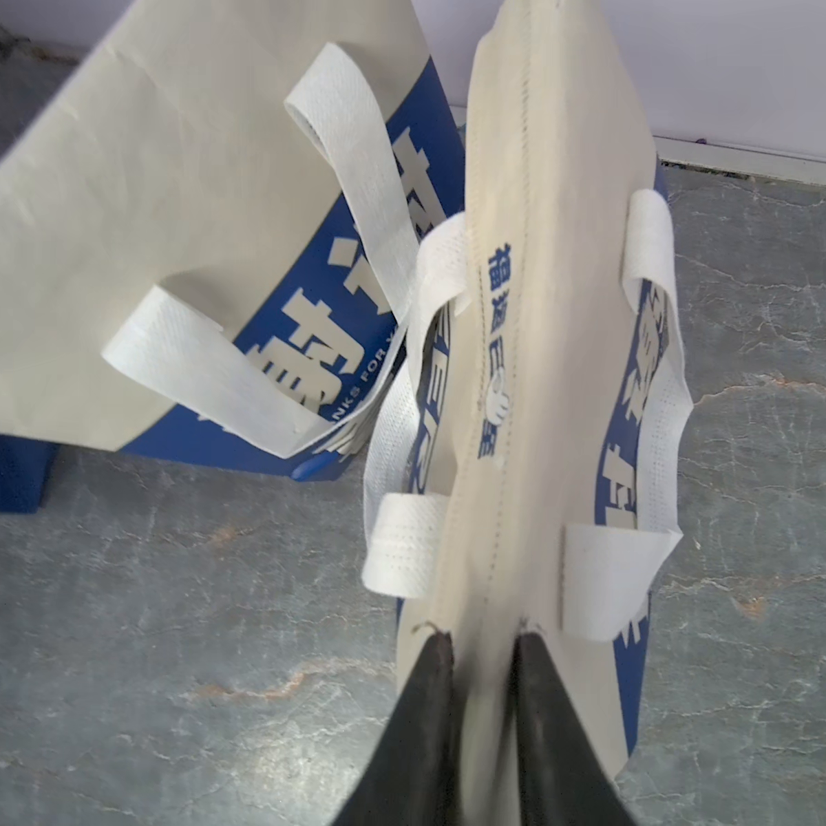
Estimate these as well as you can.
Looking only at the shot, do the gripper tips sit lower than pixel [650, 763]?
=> no
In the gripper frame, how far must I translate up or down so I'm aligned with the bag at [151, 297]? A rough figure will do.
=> up: 5 centimetres
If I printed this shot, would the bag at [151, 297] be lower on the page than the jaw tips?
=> no
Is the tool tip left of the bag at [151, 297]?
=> no
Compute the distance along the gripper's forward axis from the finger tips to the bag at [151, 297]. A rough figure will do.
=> roughly 7 centimetres
